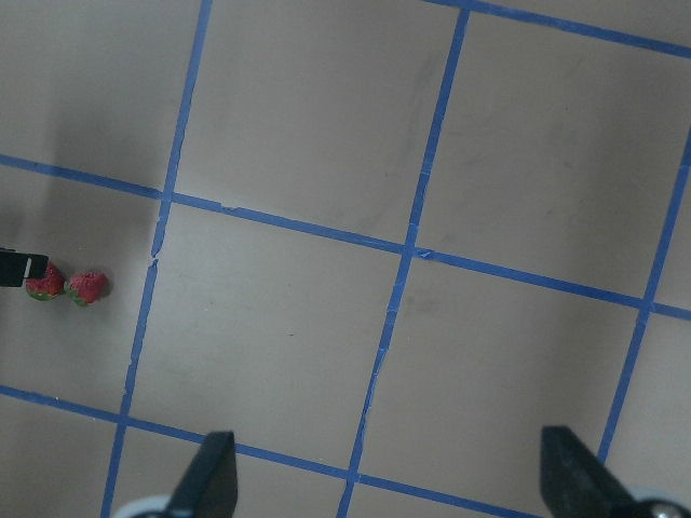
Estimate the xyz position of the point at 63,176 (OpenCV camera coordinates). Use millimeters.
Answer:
(-284, -85, 501)

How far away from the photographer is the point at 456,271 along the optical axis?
492 millimetres

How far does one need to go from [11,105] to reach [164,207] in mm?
185

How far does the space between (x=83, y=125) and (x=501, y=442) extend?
20.61 inches

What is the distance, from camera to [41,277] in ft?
1.449

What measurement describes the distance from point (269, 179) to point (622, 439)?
435 mm

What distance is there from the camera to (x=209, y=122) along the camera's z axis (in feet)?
1.613

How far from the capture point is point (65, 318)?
0.511 metres

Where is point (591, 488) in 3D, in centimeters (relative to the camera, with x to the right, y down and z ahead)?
(5.6, 5.2, 11.4)

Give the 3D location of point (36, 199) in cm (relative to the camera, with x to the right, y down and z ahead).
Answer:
(-31.3, -6.2, 50.4)

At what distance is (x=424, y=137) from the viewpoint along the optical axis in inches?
19.05

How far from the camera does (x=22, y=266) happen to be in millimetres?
398

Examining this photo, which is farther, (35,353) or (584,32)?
(35,353)

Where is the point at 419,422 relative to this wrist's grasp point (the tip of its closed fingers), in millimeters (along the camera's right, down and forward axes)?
(61, 105, 343)

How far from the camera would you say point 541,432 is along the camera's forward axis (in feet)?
1.638

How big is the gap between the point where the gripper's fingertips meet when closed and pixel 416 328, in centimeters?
34.2

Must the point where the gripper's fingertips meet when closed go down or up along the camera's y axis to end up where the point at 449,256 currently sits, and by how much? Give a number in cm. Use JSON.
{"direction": "up", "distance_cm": 6.2}

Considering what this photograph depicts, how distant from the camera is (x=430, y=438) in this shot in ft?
1.655

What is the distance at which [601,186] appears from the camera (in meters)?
0.480

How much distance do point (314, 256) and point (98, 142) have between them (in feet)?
0.796

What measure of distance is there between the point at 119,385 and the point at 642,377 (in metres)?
0.525

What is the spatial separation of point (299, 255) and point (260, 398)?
0.152m

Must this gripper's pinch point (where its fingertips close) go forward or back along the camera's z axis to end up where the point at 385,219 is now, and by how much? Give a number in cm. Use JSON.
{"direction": "forward", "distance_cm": 33.1}
